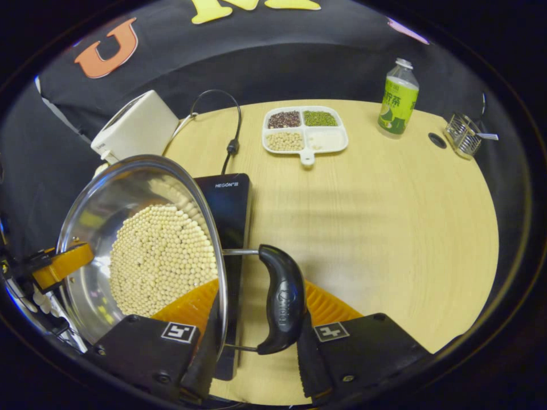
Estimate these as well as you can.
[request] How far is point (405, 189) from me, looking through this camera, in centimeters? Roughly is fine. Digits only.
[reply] 25
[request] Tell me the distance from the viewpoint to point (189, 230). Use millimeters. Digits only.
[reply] 181
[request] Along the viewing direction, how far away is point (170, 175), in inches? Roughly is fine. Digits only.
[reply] 6
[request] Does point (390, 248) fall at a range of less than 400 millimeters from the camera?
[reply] yes
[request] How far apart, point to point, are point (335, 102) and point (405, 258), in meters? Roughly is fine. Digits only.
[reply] 0.42
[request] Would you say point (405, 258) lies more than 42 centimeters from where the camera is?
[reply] no
